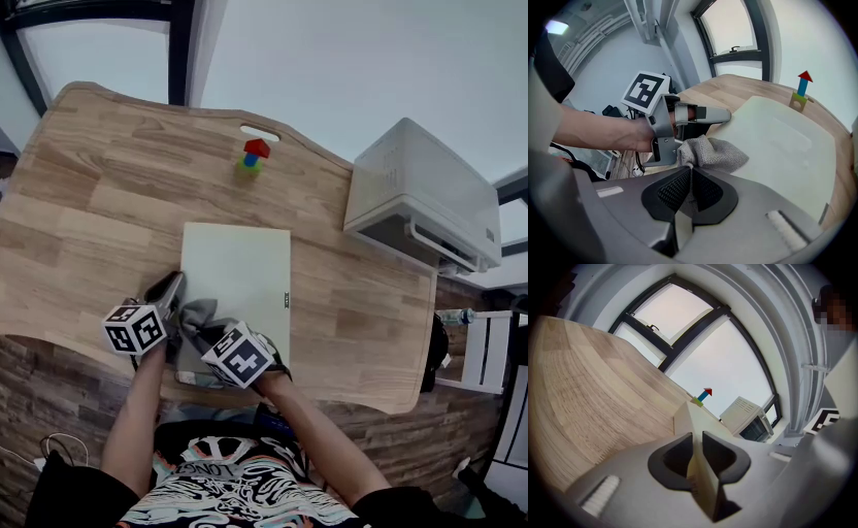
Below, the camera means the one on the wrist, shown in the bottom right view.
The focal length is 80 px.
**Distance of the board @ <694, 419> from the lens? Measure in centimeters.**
15

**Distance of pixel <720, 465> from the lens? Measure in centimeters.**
7

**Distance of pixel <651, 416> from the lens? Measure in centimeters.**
15

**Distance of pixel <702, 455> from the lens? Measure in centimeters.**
10

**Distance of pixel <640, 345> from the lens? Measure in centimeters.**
67

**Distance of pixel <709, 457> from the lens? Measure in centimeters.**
8

